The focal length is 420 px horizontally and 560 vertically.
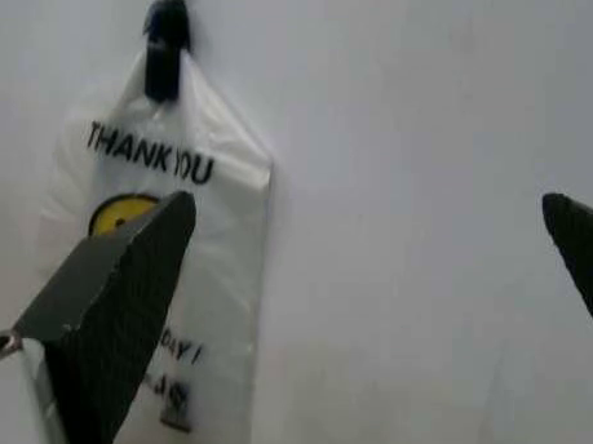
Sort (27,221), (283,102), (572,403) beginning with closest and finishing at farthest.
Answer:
1. (572,403)
2. (283,102)
3. (27,221)

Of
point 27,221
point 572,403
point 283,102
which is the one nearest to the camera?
point 572,403

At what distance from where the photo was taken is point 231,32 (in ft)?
1.509

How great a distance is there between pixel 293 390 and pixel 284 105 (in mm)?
225

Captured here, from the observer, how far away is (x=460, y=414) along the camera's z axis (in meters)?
0.384

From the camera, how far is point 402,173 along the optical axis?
15.56 inches

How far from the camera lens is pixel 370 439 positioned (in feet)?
1.372

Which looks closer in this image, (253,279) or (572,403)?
(572,403)

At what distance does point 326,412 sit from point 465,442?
13.6 centimetres

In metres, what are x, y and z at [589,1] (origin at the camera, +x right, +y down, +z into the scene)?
(0.247, -0.139, 0.328)

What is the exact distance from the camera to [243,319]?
45.6 cm

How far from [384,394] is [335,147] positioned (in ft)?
0.619

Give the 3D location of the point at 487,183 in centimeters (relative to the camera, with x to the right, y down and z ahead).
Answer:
(17.3, -2.6, 36.7)

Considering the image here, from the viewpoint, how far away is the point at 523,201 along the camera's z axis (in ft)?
1.167

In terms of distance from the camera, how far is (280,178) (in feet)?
1.452

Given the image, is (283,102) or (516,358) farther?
(283,102)

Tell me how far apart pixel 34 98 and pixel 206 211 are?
307 mm

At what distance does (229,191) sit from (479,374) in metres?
0.279

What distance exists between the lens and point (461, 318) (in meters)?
0.380

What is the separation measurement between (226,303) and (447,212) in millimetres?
238

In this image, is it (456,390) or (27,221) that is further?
(27,221)

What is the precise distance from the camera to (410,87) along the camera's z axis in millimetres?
389

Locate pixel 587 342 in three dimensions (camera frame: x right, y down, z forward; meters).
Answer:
(0.248, 0.077, 0.342)
